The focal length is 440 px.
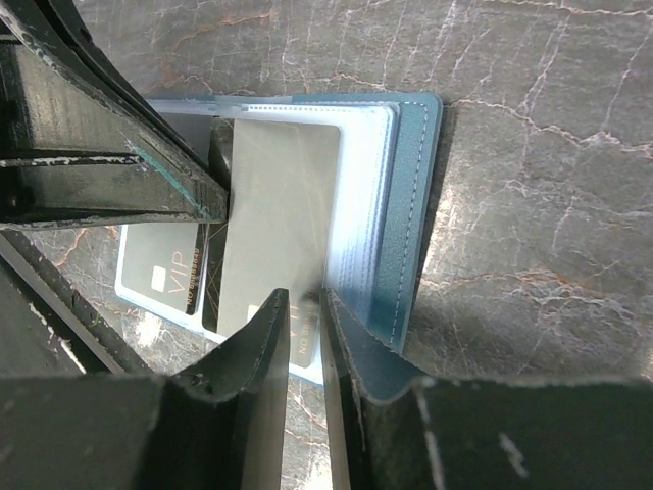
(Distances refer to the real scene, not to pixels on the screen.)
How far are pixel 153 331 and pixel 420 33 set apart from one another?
17.6 cm

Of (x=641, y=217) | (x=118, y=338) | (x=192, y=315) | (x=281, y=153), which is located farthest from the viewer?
(x=118, y=338)

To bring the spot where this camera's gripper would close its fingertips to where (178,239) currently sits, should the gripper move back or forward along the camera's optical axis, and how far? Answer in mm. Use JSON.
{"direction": "forward", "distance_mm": 41}

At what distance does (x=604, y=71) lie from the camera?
0.383ft

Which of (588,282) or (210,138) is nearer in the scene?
(588,282)

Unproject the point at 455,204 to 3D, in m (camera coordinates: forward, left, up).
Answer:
(0.137, -0.039, 0.012)

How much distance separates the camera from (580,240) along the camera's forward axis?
4.68 inches

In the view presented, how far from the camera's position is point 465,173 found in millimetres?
135

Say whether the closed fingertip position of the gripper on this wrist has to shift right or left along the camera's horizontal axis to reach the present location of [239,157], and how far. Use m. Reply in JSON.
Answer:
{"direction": "left", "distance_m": 0.027}

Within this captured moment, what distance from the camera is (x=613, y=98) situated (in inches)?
4.55

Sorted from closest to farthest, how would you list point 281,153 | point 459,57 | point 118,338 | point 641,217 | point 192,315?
point 641,217 → point 459,57 → point 281,153 → point 192,315 → point 118,338

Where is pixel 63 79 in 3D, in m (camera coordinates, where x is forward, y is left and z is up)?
(0.137, 0.084, 0.053)

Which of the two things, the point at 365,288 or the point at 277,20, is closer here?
the point at 365,288

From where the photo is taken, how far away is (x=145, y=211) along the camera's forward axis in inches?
6.43

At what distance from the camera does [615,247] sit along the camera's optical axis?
0.115 m

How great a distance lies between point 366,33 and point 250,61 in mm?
55

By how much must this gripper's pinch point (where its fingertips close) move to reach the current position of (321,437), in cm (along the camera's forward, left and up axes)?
(1.1, -0.5, -5.3)

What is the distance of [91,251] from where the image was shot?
0.812 feet

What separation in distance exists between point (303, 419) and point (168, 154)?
4.30 inches

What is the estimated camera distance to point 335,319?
111 mm

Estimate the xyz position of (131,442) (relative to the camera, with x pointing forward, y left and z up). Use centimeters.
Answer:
(3.0, 1.4, -1.4)

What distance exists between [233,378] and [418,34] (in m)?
0.124

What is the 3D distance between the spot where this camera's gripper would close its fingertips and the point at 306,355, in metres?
0.024

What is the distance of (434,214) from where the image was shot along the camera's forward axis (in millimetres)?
140

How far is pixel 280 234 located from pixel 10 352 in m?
0.255

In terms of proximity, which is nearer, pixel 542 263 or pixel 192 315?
pixel 542 263

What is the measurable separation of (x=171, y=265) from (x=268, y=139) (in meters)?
0.074
